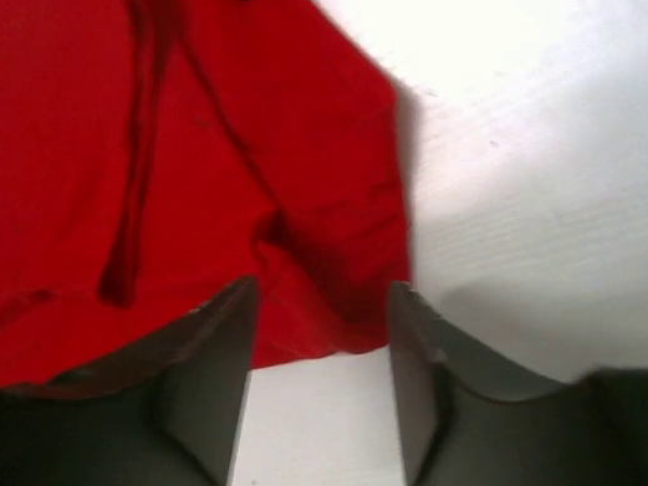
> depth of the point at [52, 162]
27.6 cm
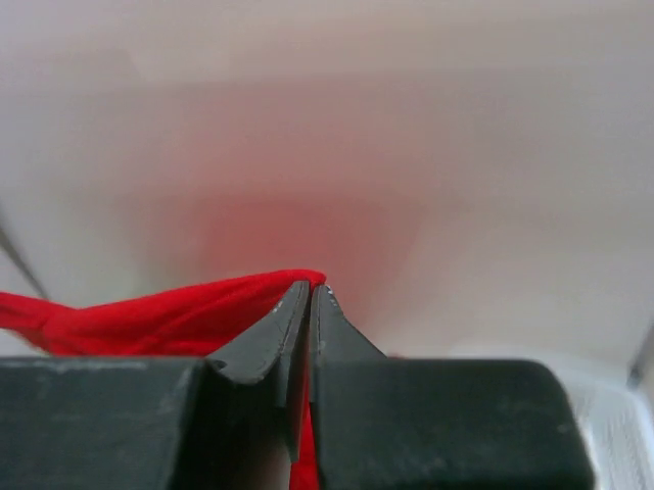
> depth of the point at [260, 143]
54.7 cm
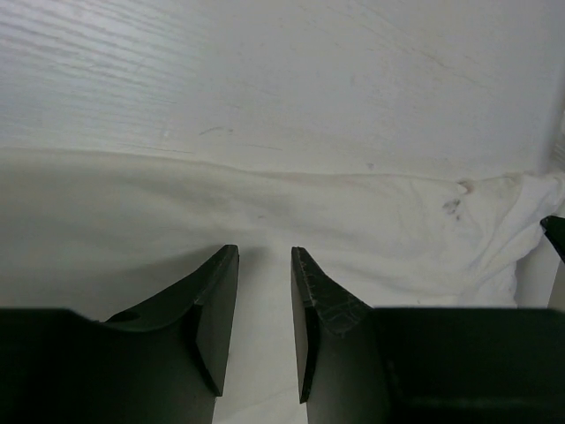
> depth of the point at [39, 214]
11.7 cm
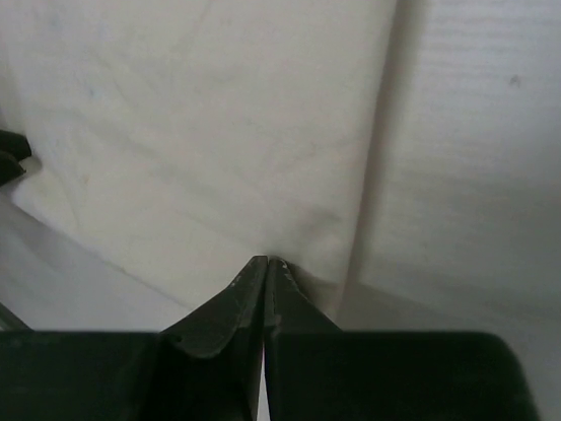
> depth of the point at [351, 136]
11.8 cm
